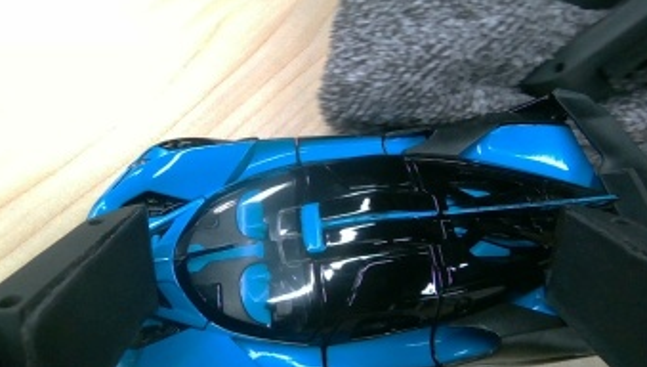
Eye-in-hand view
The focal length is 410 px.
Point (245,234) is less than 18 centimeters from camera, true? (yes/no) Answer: Yes
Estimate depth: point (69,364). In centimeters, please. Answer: 5.5 centimeters
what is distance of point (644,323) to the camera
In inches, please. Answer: 2.5 inches
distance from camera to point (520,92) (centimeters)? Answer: 12.1 centimeters
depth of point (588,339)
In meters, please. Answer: 0.075 meters
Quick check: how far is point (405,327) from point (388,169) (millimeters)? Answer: 36 millimeters
